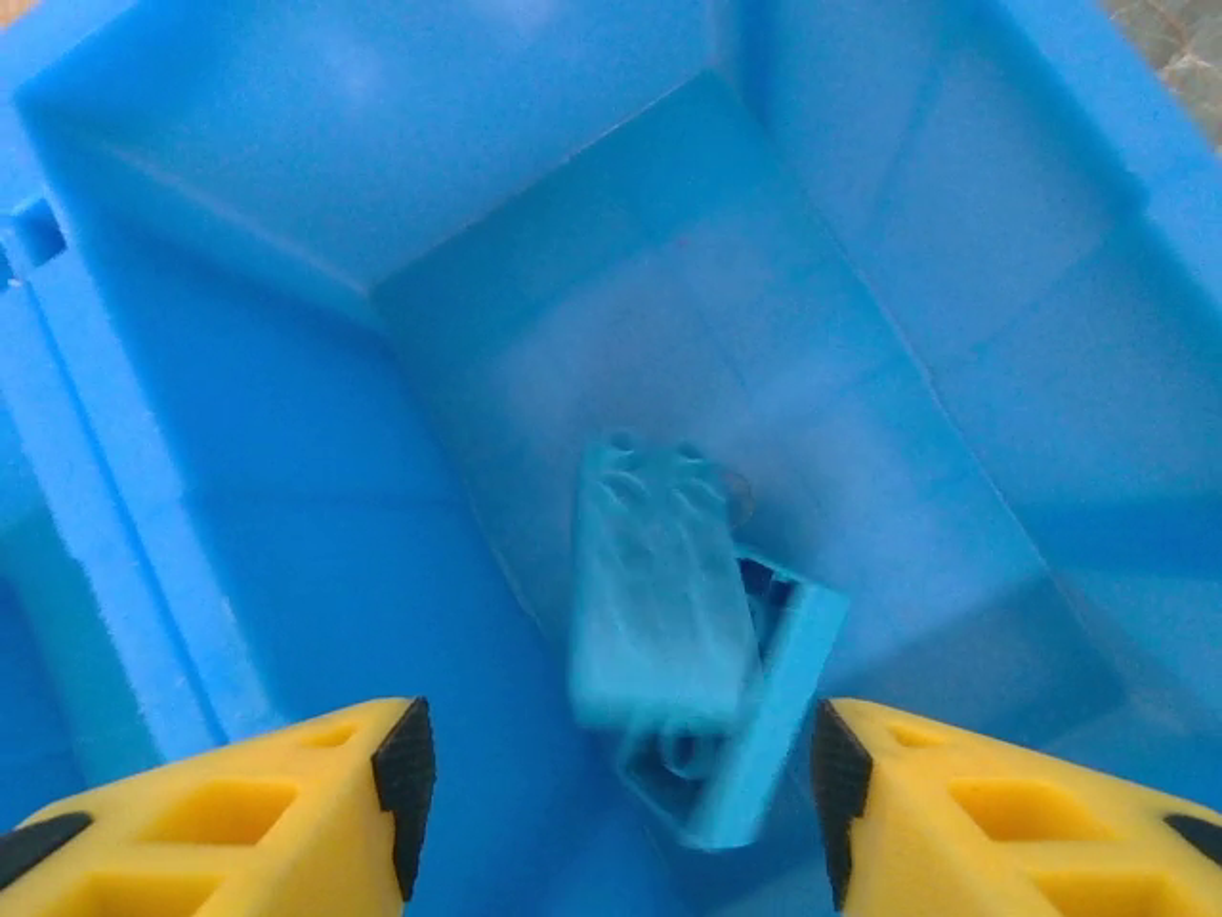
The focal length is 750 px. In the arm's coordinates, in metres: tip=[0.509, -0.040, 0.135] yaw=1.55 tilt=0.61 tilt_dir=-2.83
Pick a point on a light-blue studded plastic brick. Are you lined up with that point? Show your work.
Light-blue studded plastic brick: at (663, 635)
Going straight down, the gripper lands at: (688, 657)
Gap right in the picture ≈ -0.004 m
Gap up in the picture ≈ 0.005 m
Picture right, in the arm's axes = (cos(yaw), sin(yaw)) = (cos(1.55), sin(1.55)) = (0.021, 1.000)
Picture up, in the arm's axes = (-sin(yaw), cos(yaw)) = (-1.000, 0.021)
Move = gap right × picture right + gap up × picture up = -0.004 × (0.021, 1.000) + 0.005 × (-1.000, 0.021) = (-0.005, -0.004) m
Goal = tip + move = (0.509, -0.040) + (-0.005, -0.004) = (0.504, -0.044) m
Distance to move = √((-0.005)² + (-0.004)²) = 0.006 m
Lined up (within 0.02 m)? 0.006 < 0.02, so yes
